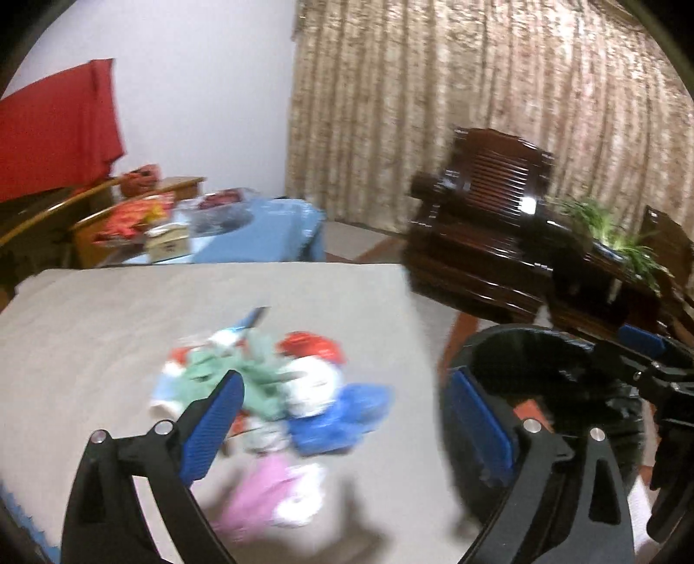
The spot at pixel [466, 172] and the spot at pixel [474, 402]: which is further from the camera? The spot at pixel [466, 172]
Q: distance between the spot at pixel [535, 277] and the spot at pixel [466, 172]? ~0.87 meters
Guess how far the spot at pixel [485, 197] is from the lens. ~1.48 meters
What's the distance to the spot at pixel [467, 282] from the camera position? ~1.21 meters
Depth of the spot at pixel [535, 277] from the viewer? ~1.02 meters
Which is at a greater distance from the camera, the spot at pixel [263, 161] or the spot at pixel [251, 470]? The spot at pixel [263, 161]
